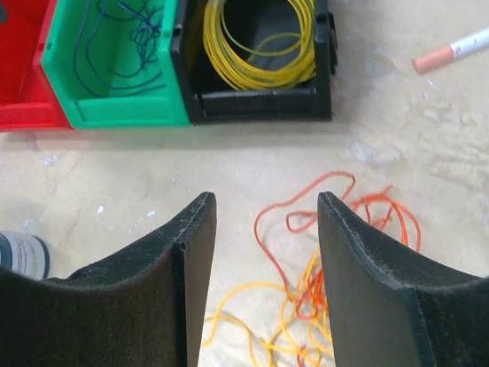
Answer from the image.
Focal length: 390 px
How far must the end effector move forward until its tips are level with the black bin near (259, 14)?
A: 14.0cm
B: 94.6cm
C: 26.5cm
D: 50.0cm
C
To get my fingers lined up with the black bin near (259, 14), which way and how far do I move sideways (centimeters)?
Left 0.9cm.
